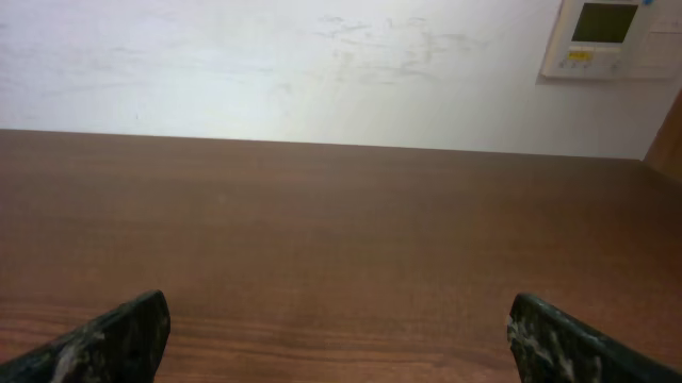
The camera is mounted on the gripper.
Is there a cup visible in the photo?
No, there is no cup visible in the photo.
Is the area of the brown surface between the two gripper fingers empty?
Yes, the brown surface between the gripper fingers is empty.
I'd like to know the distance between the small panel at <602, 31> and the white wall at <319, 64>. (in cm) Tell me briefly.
43.0 cm
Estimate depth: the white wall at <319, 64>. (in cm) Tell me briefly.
Somewhere near 55.7 cm.
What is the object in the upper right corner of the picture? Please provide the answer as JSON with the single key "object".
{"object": "white wall-mounted control panel with a dark screen"}
